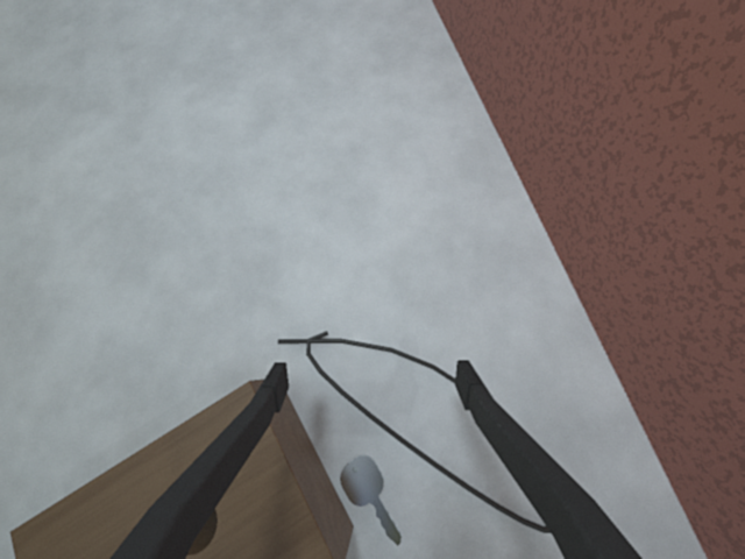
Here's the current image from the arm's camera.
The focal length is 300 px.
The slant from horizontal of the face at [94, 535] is 0 deg.
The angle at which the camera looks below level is 74 deg.
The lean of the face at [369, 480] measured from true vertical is 90 deg.
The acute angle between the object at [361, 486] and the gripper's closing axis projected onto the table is 56 deg.
